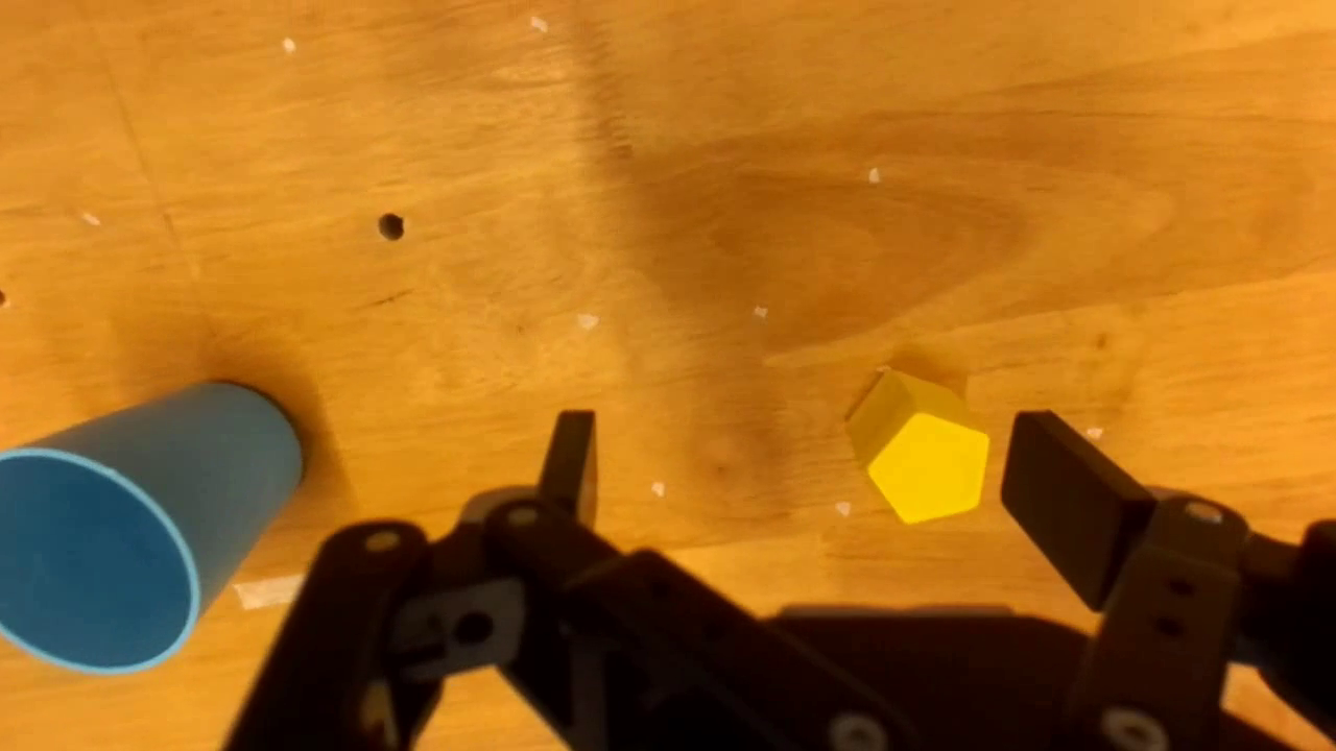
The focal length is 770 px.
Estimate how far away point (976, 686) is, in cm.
8.4
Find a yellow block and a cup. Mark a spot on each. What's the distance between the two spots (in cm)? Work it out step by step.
Yellow block: pixel (921, 441), depth: about 24.3 cm
Cup: pixel (146, 493), depth: about 21.5 cm
Offset across the image: about 22.7 cm
Depth offset = 24.3 - 21.5 = 2.8 cm
Straight-line distance = sqrt(offset across the image^2 + depth offset^2) = sqrt(22.7^2 + 2.8^2) = 22.9 cm
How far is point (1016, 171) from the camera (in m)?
0.252
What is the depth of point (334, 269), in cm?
27.8
